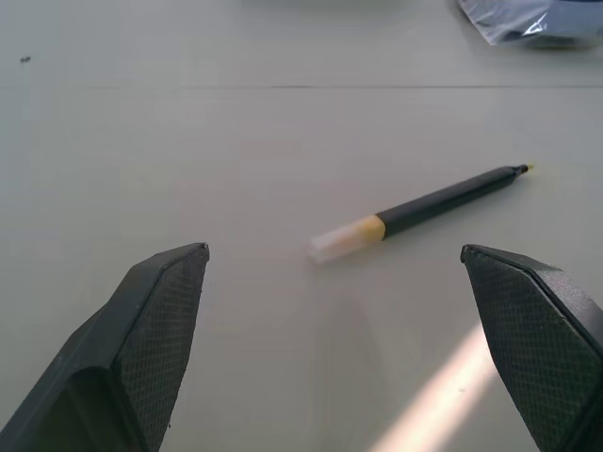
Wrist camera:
I'm curious how wide the marker at x=428, y=202 is. -> 1.1 cm
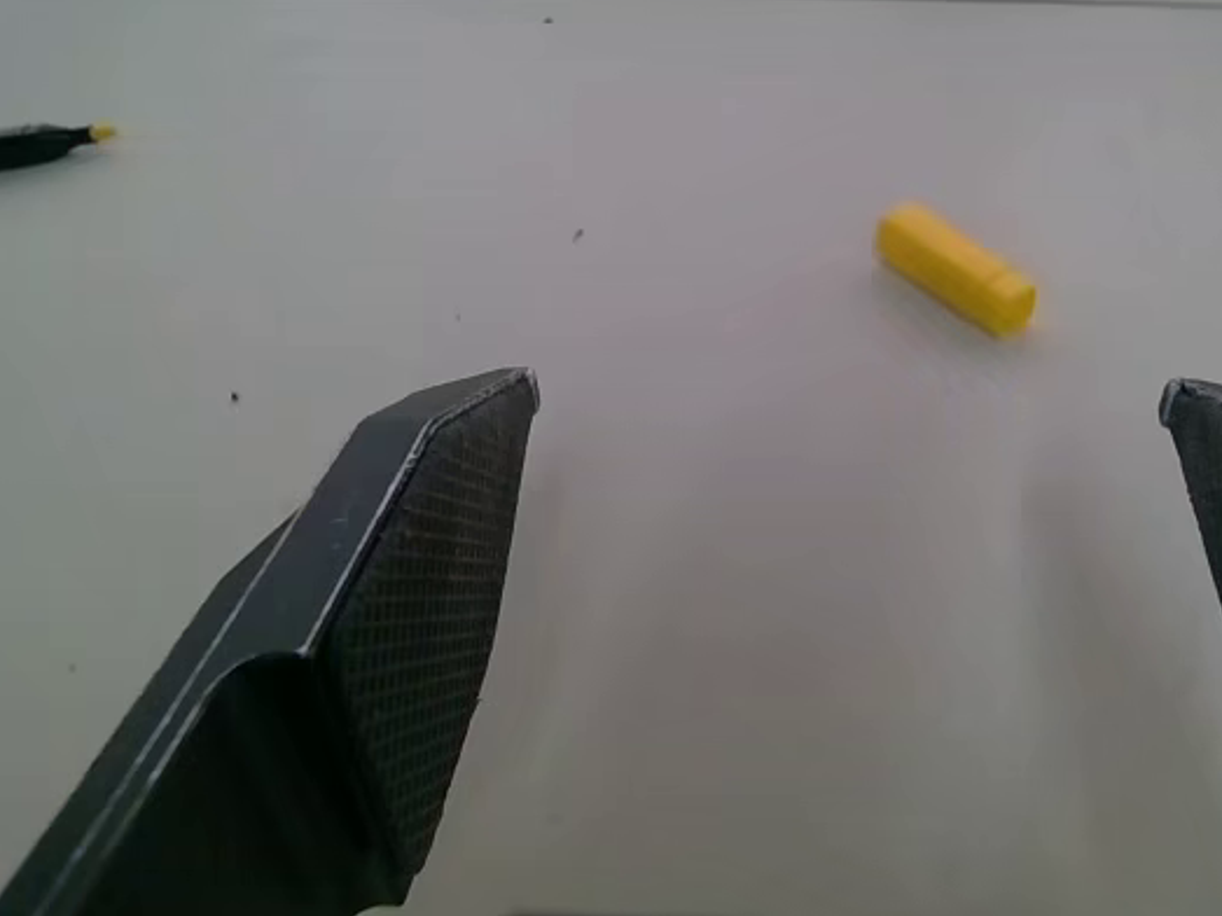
I'm curious how wide the cap at x=959, y=269 is. -> 1.3 cm
